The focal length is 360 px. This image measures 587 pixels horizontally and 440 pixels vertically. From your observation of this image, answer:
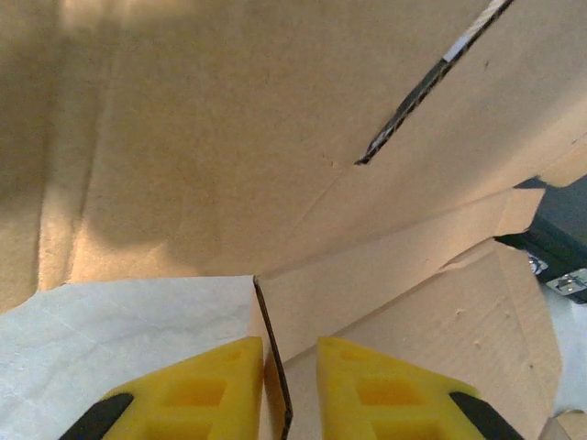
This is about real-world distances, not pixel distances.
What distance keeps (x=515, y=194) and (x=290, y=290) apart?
257 millimetres

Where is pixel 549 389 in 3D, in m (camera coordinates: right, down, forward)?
(0.230, 0.148, 0.313)

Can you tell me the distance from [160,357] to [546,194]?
388 millimetres

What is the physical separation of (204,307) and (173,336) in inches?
1.07

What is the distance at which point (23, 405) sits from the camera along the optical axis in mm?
180

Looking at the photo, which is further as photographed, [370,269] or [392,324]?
[392,324]

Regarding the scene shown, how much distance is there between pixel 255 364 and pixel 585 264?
0.401 metres

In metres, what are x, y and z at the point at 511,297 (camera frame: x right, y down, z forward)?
(0.192, 0.066, 0.307)

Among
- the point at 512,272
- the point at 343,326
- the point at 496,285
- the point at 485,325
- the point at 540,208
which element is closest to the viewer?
the point at 343,326

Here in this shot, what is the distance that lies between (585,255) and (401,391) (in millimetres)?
385

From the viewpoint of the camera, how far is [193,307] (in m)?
0.238

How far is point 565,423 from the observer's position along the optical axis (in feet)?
1.005

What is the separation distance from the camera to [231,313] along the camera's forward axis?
0.808 feet

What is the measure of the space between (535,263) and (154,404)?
411mm

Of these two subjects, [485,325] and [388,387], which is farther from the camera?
[485,325]

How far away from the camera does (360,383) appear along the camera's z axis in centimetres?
6.9

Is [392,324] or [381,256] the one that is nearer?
[381,256]

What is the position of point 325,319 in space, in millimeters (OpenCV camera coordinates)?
(16, 44, 161)

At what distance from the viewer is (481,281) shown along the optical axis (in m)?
0.282

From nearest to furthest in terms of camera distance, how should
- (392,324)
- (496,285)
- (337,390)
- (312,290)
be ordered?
(337,390), (312,290), (392,324), (496,285)

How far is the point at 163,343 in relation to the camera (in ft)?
0.722

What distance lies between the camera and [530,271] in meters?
0.347

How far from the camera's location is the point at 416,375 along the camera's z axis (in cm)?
7.0
